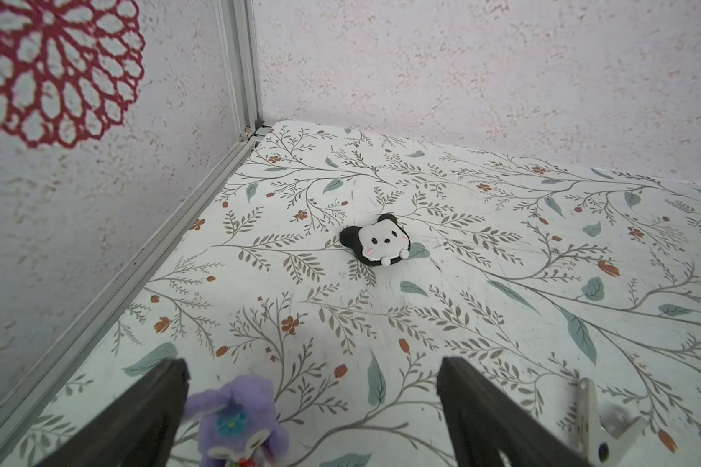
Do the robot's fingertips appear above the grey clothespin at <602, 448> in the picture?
yes
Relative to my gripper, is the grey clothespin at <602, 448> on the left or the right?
right
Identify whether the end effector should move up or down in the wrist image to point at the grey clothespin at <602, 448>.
down
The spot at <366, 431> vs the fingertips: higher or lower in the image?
lower
